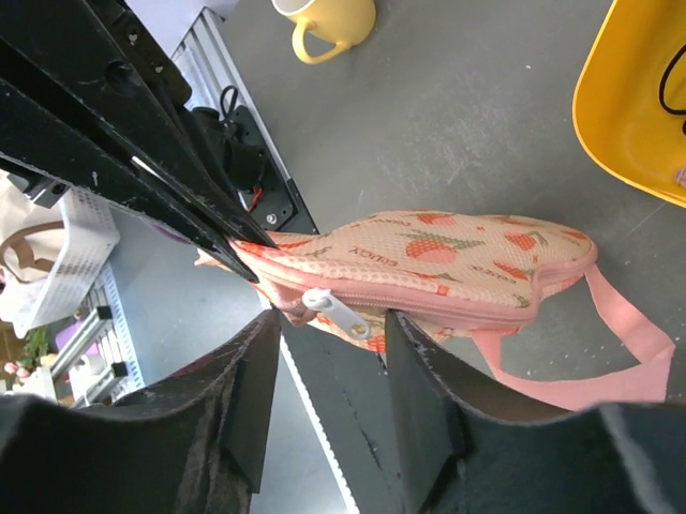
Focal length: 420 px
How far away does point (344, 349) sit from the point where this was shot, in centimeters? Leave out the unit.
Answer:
49.5
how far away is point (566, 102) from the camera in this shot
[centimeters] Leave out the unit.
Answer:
36.6
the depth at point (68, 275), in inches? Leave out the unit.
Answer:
30.3
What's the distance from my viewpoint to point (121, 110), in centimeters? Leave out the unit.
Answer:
12.0
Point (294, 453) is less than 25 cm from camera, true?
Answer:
No
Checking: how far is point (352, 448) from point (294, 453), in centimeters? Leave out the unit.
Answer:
9.6
